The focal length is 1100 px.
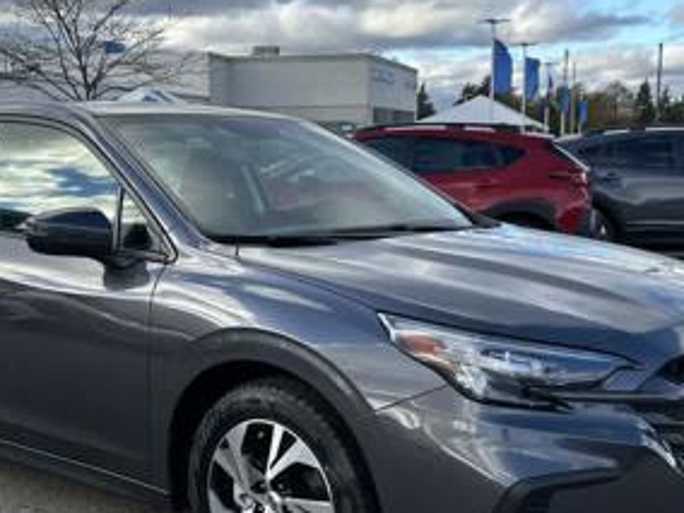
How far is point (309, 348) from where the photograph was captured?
3112 millimetres

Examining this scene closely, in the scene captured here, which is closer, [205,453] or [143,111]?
[205,453]

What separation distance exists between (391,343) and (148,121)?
1612 millimetres

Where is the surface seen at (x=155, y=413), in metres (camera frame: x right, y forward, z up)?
(-0.60, 3.52, -0.51)

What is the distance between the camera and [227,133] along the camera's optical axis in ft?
14.0

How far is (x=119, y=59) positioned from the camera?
34232 mm

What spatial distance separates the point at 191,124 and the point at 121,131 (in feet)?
1.11

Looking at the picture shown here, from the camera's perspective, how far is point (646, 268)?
3.75 metres

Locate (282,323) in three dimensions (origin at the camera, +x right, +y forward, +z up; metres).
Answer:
(-0.17, 3.18, -0.20)

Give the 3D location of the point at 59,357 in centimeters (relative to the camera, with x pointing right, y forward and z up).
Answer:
(-98, 377, -35)

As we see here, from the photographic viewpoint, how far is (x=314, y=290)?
3.22m

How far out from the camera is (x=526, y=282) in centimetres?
333

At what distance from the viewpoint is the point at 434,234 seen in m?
4.02

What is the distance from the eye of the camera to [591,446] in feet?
9.25

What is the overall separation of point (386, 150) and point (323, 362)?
9138mm

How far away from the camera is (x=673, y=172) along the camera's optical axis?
13.1 meters

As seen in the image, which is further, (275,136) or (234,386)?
(275,136)

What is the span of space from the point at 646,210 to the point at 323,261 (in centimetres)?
1036

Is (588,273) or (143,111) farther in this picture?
(143,111)

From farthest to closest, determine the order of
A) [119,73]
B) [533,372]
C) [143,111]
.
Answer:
[119,73] → [143,111] → [533,372]

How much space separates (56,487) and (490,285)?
2.28 m

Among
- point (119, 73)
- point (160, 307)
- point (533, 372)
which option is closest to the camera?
point (533, 372)

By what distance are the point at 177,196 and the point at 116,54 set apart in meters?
31.3
